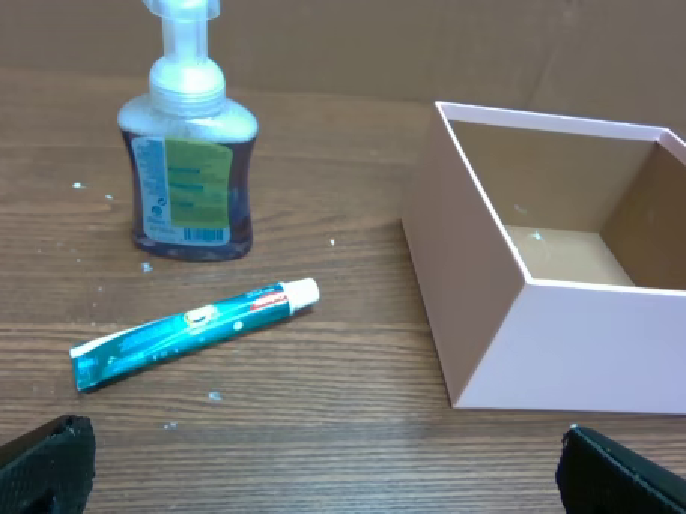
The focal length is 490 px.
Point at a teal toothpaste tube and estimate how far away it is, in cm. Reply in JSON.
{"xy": [130, 350], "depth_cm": 26.6}
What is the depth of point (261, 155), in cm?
46.2
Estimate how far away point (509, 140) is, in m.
0.366
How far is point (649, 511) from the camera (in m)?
0.069
